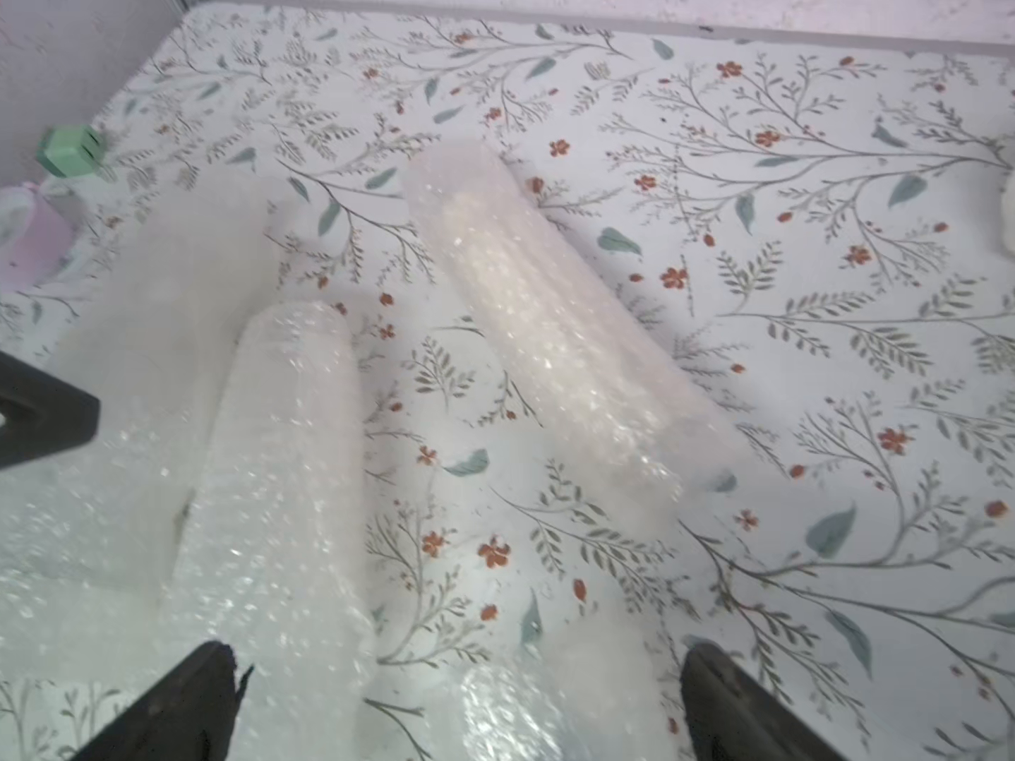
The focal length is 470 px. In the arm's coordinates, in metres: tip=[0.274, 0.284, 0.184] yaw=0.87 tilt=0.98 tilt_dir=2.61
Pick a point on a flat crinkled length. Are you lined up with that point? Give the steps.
Flat crinkled length: pixel (285, 465)
Going straight down, the gripper lands at: (537, 677)
Gap right in the picture ≈ -0.107 m
Gap up in the picture ≈ 0.081 m
Picture right, in the arm's axes = (cos(yaw), sin(yaw)) = (cos(0.87), sin(0.87)) = (0.645, 0.764)
Picture up, in the arm's axes = (-sin(yaw), cos(yaw)) = (-0.764, 0.645)
Move = gap right × picture right + gap up × picture up = -0.107 × (0.645, 0.764) + 0.081 × (-0.764, 0.645) = (-0.131, -0.030) m
New position = tip + move = (0.274, 0.284) + (-0.131, -0.030) = (0.143, 0.254) m
Distance to move = √((-0.131)² + (-0.030)²) = 0.134 m
Lined up (within 0.02 m)? 0.134 ≥ 0.02, so no
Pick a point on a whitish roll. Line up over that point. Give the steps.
Whitish roll: pixel (557, 319)
Going straight down, the gripper lands at: (537, 677)
Gap right in the picture ≈ 0.027 m
Gap up in the picture ≈ 0.152 m
Picture right, in the arm's axes = (cos(yaw), sin(yaw)) = (cos(0.87), sin(0.87)) = (0.645, 0.764)
Picture up, in the arm's axes = (-sin(yaw), cos(yaw)) = (-0.764, 0.645)
Move = gap right × picture right + gap up × picture up = 0.027 × (0.645, 0.764) + 0.152 × (-0.764, 0.645) = (-0.099, 0.119) m
New position = tip + move = (0.274, 0.284) + (-0.099, 0.119) = (0.175, 0.403) m
Distance to move = √((-0.099)² + 0.119²) = 0.155 m
Already lined up (within 0.02 m)? 0.155 ≥ 0.02, so no
